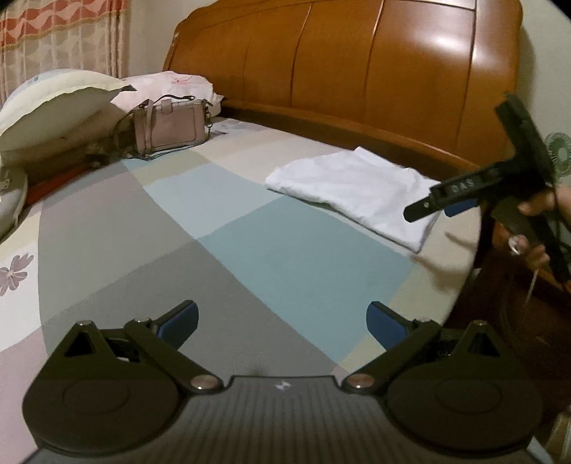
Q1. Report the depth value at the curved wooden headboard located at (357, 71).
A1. Depth: 0.573 m.

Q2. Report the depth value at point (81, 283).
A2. Depth: 0.229 m.

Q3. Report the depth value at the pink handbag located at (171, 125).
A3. Depth: 0.625 m.

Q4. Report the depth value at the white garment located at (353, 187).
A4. Depth: 0.414 m.

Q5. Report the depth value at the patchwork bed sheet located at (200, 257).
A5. Depth: 0.273 m.

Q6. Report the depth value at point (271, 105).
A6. Depth: 0.817 m.

